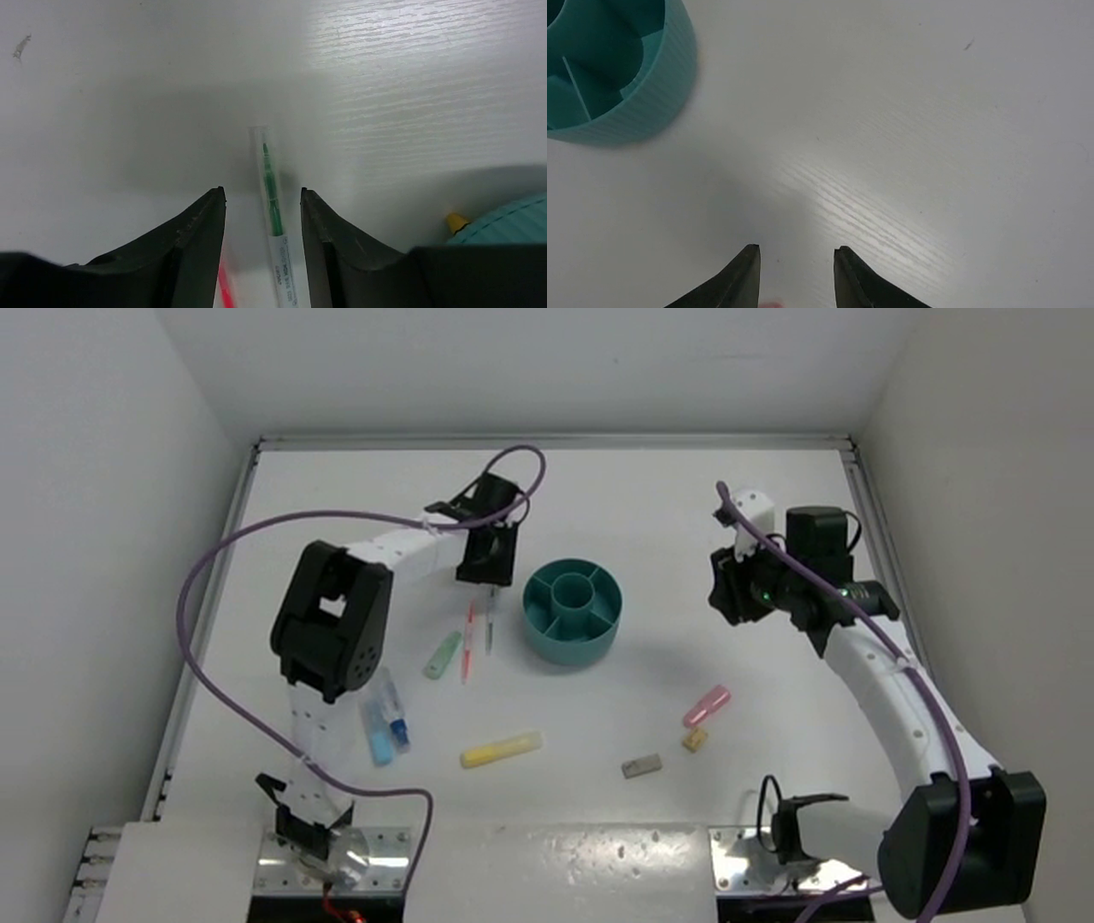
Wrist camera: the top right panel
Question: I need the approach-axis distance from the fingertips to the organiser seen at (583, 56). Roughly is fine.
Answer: 13 centimetres from the fingertips.

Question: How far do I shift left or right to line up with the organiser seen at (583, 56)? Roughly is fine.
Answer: Close to 13 centimetres left.

